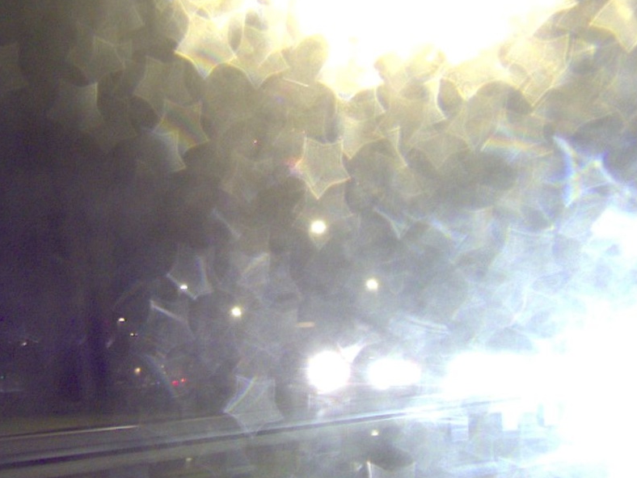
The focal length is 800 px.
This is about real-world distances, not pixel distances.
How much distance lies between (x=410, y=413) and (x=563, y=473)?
5.99ft

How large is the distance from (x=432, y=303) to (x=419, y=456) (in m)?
60.7

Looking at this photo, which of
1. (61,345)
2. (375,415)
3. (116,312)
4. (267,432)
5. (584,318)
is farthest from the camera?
(584,318)

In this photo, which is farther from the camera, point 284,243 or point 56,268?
point 56,268

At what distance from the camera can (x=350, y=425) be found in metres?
7.94

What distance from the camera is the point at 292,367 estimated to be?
41101 millimetres

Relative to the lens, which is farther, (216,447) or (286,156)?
(286,156)

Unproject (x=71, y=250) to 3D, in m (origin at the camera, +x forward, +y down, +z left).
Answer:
(19.96, 0.22, 6.29)

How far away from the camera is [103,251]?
22.1 metres

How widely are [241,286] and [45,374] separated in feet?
42.5

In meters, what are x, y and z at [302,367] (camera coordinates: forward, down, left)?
(39.49, 6.02, 0.76)

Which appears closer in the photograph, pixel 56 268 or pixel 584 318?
pixel 56 268

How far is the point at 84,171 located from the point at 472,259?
1327 cm

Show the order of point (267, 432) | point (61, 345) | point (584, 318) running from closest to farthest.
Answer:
point (267, 432) < point (61, 345) < point (584, 318)

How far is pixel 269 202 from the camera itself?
8.98m

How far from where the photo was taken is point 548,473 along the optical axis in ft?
29.5

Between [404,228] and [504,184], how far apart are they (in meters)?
75.7

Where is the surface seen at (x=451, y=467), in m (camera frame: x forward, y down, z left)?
(8.62, 2.29, -1.37)

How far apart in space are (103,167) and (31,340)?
18.6 ft

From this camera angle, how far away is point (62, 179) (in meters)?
20.0

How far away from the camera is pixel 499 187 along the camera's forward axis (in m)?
85.9

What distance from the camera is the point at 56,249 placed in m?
19.9

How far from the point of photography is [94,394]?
65.5 feet
